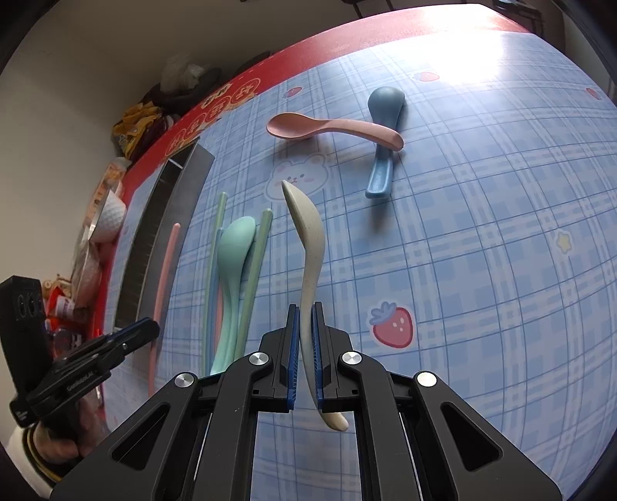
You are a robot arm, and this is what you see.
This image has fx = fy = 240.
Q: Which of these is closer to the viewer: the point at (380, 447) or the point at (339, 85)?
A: The point at (380, 447).
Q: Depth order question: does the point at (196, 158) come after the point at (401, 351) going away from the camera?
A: Yes.
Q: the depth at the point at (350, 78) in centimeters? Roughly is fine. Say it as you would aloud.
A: Twenty-three centimetres.
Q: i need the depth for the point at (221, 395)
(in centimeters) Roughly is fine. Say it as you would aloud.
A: Six centimetres.
